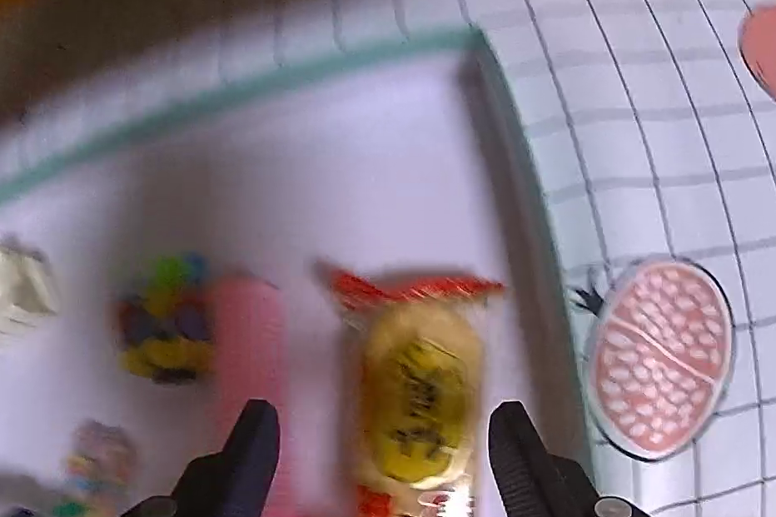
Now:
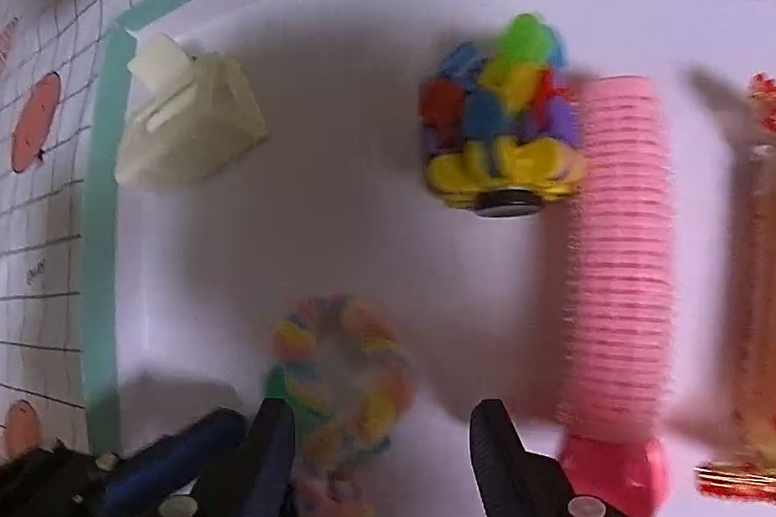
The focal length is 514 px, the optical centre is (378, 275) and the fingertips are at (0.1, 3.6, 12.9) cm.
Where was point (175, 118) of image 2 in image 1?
out of view
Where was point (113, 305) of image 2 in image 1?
out of view
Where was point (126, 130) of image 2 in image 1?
out of view
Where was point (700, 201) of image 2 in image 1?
[316, 358]
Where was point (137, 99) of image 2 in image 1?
out of view
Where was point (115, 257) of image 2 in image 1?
out of view
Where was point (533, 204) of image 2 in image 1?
[187, 377]
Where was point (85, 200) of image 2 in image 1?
out of view
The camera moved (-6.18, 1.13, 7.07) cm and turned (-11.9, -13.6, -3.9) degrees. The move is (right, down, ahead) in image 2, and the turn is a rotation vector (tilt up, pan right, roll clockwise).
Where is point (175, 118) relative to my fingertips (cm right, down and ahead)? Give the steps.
Match in image 1: out of view, so can't triangulate
Estimated depth ≈ 15.6 cm
Right of the camera ≈ -6.8 cm
Down from the camera ≈ -5.2 cm
Offset = (right, down, depth) - fingertips = (-6.8, -5.2, 15.6) - (0.1, 3.6, 12.9) = (-6.9, -8.8, 2.7) cm
If I closed now, would that point be between the fingertips? no
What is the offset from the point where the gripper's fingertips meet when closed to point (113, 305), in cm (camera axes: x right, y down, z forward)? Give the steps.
Match in image 1: out of view, so can't triangulate
Estimated depth ≈ 18.6 cm
Right of the camera ≈ -10.6 cm
Down from the camera ≈ 1.2 cm
Offset = (right, down, depth) - fingertips = (-10.6, 1.2, 18.6) - (0.1, 3.6, 12.9) = (-10.7, -2.4, 5.7) cm
If I closed now, would that point be between the fingertips? no
